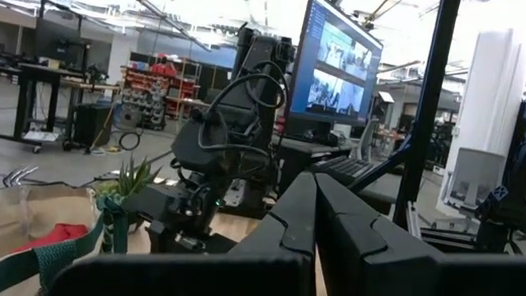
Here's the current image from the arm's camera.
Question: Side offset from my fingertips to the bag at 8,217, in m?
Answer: Left by 0.271 m.

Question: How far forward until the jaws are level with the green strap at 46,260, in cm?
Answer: 7.4 cm.

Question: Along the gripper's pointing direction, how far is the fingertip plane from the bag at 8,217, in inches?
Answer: 6.4 in.

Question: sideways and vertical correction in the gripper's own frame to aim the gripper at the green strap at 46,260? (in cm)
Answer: Left by 16.7 cm and down by 9.8 cm.

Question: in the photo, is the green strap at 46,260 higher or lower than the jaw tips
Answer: Lower.

